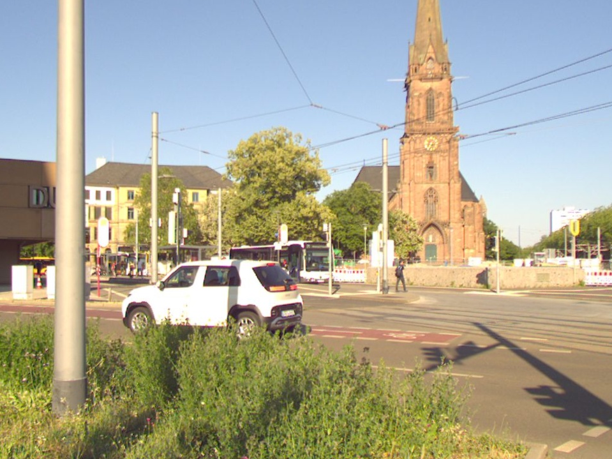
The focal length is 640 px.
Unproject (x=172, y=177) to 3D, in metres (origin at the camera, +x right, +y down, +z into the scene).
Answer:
(-5.23, -1.96, 24.52)

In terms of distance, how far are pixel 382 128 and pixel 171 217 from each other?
470 inches

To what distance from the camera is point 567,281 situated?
4438 centimetres

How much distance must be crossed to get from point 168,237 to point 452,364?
19.6m

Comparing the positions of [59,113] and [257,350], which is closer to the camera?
[59,113]

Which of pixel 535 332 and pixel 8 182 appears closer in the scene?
pixel 535 332

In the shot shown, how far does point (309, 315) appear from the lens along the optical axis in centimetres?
1178

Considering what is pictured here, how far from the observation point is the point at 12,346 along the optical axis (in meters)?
6.69

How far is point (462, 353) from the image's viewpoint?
36.9 feet

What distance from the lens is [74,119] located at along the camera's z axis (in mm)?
5630

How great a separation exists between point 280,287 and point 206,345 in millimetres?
4625

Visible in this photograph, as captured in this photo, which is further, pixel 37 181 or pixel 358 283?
pixel 358 283

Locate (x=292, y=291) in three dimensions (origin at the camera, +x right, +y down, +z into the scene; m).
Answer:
(-0.26, 1.10, 11.57)

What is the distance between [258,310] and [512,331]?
6.91 meters

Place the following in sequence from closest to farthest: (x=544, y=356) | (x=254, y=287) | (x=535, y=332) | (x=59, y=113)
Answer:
(x=59, y=113) < (x=544, y=356) < (x=254, y=287) < (x=535, y=332)

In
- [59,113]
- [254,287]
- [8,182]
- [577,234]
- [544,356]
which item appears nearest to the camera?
[59,113]

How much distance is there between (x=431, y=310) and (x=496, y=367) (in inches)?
516

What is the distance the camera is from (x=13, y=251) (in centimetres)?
4047

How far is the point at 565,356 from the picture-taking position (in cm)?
1103

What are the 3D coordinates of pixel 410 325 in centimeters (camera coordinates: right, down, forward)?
(263, 239, 1661)

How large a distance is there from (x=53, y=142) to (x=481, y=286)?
128 ft

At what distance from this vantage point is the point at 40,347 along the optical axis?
6833 mm

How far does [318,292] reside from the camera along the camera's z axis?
1220 cm
